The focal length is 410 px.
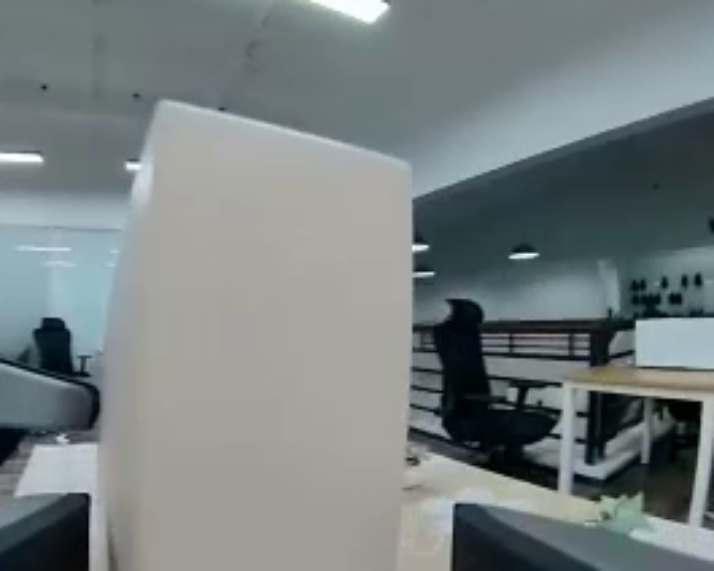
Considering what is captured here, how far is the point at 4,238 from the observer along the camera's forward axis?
3.882 m

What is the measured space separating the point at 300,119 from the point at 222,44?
176.7 cm

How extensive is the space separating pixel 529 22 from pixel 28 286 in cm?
580.1

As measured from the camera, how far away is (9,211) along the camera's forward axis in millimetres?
3943

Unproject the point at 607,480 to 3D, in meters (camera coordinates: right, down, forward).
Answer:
(1.577, 1.151, 2.248)

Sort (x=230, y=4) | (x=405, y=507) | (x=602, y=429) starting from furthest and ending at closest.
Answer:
(x=230, y=4), (x=602, y=429), (x=405, y=507)

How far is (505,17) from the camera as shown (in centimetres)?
277.6

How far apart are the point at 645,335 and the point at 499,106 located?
1839 millimetres

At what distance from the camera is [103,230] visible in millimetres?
4629

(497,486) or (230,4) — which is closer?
(497,486)

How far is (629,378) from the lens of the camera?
1.896 metres

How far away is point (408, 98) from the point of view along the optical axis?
3.666 meters

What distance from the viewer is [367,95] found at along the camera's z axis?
4.140 m

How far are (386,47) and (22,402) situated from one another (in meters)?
4.286

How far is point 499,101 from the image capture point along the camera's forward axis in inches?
114.68

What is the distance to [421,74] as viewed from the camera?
3496 millimetres

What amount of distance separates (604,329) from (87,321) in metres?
5.376

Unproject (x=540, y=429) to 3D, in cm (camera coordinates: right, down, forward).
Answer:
(102.8, 77.2, 215.5)

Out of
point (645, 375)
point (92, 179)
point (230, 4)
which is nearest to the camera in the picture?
point (645, 375)

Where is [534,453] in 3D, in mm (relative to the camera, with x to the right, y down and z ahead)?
(1227, 1104, 2606)

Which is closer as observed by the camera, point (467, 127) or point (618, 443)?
point (618, 443)

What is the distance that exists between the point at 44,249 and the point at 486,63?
5208 millimetres
